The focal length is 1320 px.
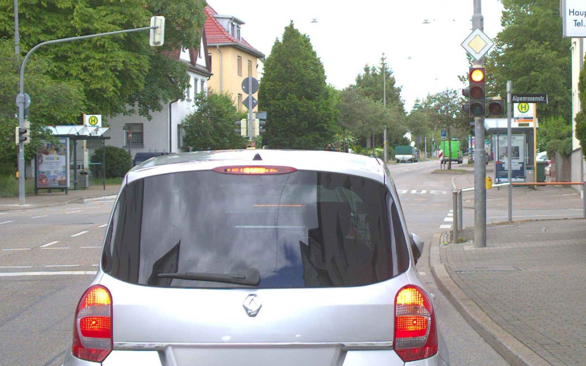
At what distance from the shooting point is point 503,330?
1119 centimetres

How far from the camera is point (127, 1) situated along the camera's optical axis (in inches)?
2552

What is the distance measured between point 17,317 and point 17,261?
7.71 meters

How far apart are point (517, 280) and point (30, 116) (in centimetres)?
3397

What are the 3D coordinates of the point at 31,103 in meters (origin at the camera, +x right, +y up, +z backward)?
(-9.36, 2.82, -47.37)

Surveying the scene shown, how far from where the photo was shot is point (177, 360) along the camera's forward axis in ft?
17.4

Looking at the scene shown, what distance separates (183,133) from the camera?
7987 centimetres

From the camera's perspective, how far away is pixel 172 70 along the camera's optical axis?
70.1 metres

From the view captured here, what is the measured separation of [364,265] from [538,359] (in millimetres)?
4521

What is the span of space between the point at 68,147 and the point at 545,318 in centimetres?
4357

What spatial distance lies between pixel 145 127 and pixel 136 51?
11078 mm

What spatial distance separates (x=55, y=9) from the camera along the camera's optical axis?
2635 inches

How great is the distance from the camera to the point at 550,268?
17502 mm

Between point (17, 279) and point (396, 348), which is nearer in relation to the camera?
point (396, 348)

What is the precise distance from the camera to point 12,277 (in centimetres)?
1779

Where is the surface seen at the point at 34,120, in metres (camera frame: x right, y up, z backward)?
(-9.19, 2.19, -47.16)

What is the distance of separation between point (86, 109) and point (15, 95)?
35.8ft

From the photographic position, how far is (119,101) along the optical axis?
64.8m

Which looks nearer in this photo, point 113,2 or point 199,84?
point 113,2

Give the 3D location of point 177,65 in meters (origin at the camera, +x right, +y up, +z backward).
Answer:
(-6.13, 6.20, -70.27)

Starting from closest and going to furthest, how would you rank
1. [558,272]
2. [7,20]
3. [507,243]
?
[558,272] → [507,243] → [7,20]

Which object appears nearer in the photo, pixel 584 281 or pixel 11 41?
pixel 584 281

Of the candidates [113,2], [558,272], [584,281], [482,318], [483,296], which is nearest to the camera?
[482,318]
